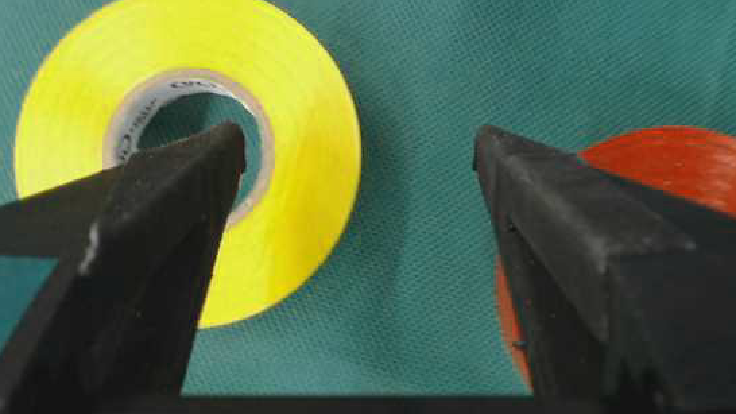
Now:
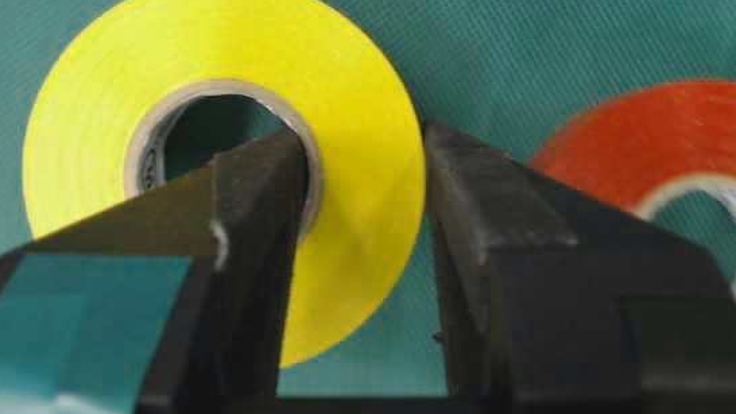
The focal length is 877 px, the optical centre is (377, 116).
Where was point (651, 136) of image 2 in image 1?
[633, 171]
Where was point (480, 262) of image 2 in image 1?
on the gripper
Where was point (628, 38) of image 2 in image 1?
[620, 90]
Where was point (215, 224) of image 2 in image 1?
on the gripper
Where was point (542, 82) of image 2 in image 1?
[541, 123]
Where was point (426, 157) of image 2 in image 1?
moved
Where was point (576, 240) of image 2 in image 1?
on the gripper
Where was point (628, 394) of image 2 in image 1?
on the gripper
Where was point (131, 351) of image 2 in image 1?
on the gripper
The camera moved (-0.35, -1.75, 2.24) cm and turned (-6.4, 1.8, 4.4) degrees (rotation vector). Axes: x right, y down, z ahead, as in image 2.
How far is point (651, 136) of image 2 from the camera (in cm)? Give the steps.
Match in image 1: (633, 171)
Lens distortion: small
With the camera's turn undone = (633, 171) rotated by (6.4, -1.8, -4.4) degrees = (603, 54)
Shift in y = 54 - 136 = -82 px
Pixels from centre = 54 - 116 = -62 px
Depth = (focal length * move down - pixels from centre * move ahead) / shift = (877 * (-1.75) - (-62) * 2.24) / (-82) = (-1534.75 - (-138.88)) / (-82) = -1395.87 / (-82) = 17.0 cm
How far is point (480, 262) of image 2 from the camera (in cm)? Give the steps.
Match in image 1: it moves with the camera, so can't triangulate
Estimated depth: about 9.7 cm
